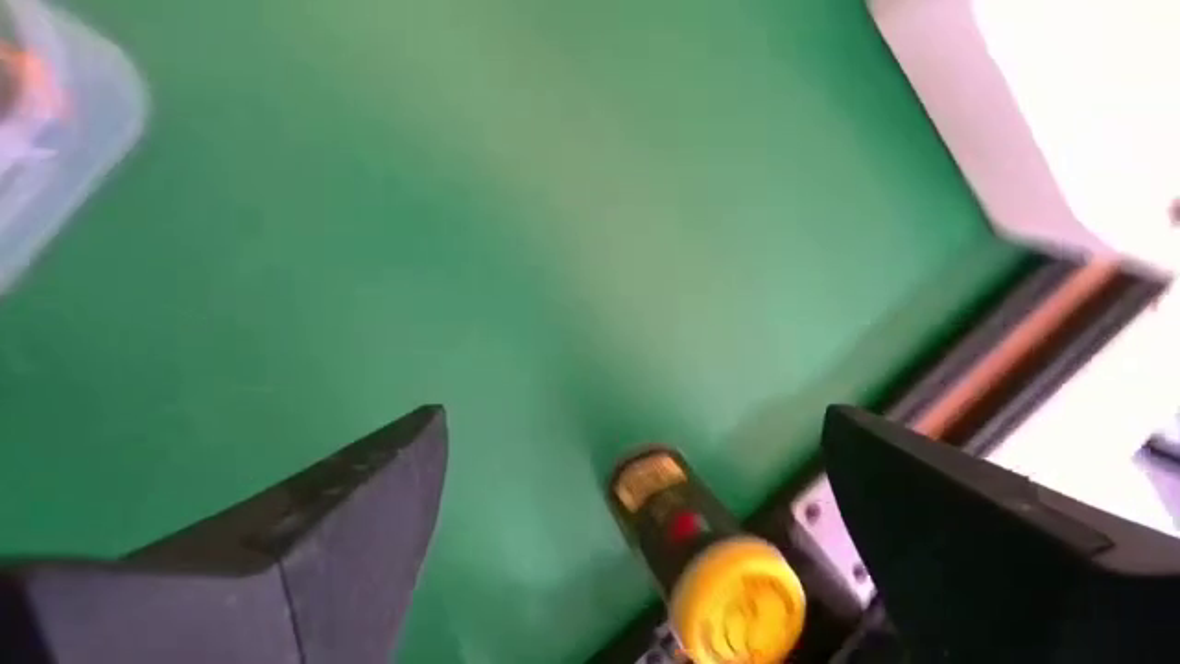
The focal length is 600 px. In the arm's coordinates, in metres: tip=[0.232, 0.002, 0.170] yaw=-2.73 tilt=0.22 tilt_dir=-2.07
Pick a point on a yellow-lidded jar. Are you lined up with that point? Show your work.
Yellow-lidded jar: at (710, 552)
Spot straight below the gripper: (546, 283)
Offset right in the picture: about 0.053 m
Offset up in the picture: about -0.093 m
Picture right, in the arm's axes = (cos(yaw), sin(yaw)) = (cos(-2.73), sin(-2.73)) = (-0.916, -0.400)
Picture up, in the arm's axes = (-sin(yaw), cos(yaw)) = (0.400, -0.916)
Move = offset right * picture right + offset up * picture up = 0.053 * (-0.916, -0.400) + (-0.093) * (0.400, -0.916) = (-0.086, 0.064) m
New position = tip + move = (0.232, 0.002) + (-0.086, 0.064) = (0.146, 0.066) m
Distance to move = sqrt((-0.086)^2 + 0.064^2) = 0.107 m
Lined up (within 0.02 m)? 0.107 >= 0.02, so no
